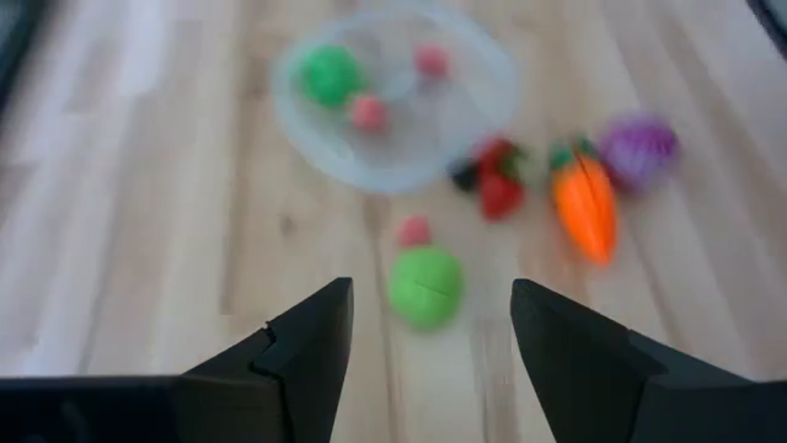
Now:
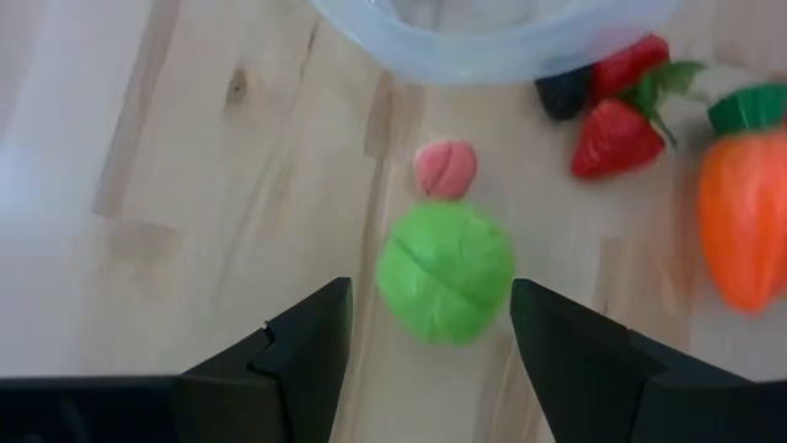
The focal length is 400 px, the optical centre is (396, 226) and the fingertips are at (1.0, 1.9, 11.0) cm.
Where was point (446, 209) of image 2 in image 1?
[420, 250]
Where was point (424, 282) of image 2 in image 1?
[414, 288]
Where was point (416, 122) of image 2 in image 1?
[390, 216]
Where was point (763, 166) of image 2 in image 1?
[573, 180]
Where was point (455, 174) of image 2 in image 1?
[418, 232]
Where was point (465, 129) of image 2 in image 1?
[420, 212]
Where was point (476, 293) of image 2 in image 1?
[441, 286]
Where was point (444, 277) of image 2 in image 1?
[423, 283]
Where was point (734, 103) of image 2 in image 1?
[554, 155]
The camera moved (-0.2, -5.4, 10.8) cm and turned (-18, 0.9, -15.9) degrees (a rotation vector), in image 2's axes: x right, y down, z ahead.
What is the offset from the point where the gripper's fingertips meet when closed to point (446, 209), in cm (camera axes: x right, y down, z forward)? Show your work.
Same point in image 1: (420, 250)
Lens distortion: small
Without the rotation = (420, 250) rotated by (18, -0.9, 15.9) degrees = (424, 129)
Disparity in y = 129 - 209 = -80 px
Pixels from centre = 129 - 226 = -97 px
Depth = (focal length × move down - pixels from centre × move ahead) / disparity = (400 × (-5.4) - (-97) × 10.8) / (-80) = (-2160 - (-1047.6)) / (-80) = -1112.4 / (-80) = 13.9 cm
Right of the camera = (x - centre x) × depth / focal length = (446 - 396) × 13.9 / 400 = 1.7 cm
Down from the camera = (y - centre y) × depth / focal length = (209 - 226) × 13.9 / 400 = -0.6 cm
From the fingertips = (right, down, depth) - fingertips = (1.7, -0.6, 13.9) - (1.0, 1.9, 11.0) = (0.7, -2.5, 2.9) cm
Between the fingers? no
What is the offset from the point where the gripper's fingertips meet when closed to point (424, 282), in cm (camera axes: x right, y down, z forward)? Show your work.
Same point in image 1: (414, 288)
Lens distortion: small
Without the rotation = (414, 288) rotated by (18, -0.9, 15.9) degrees = (408, 165)
Disparity in y = 165 - 282 = -117 px
Pixels from centre = 165 - 226 = -61 px
Depth = (focal length × move down - pixels from centre × move ahead) / disparity = (400 × (-5.4) - (-61) × 10.8) / (-117) = (-2160 - (-658.8)) / (-117) = -1501.2 / (-117) = 12.8 cm
Right of the camera = (x - centre x) × depth / focal length = (424 - 396) × 12.8 / 400 = 0.9 cm
Down from the camera = (y - centre y) × depth / focal length = (282 - 226) × 12.8 / 400 = 1.8 cm
From the fingertips = (right, down, depth) - fingertips = (0.9, 1.8, 12.8) - (1.0, 1.9, 11.0) = (-0.1, -0.1, 1.8) cm
Between the fingers? no
